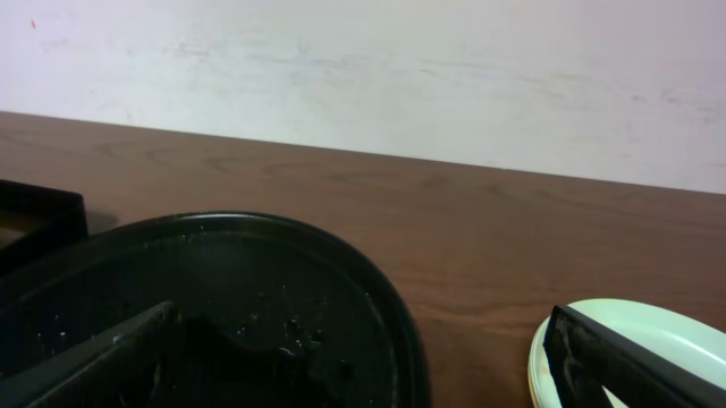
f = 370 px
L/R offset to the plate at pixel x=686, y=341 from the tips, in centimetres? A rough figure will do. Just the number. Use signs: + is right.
25
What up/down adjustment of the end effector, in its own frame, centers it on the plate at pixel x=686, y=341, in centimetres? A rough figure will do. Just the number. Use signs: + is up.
-14
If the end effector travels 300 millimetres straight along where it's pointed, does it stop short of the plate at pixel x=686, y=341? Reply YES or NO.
NO.
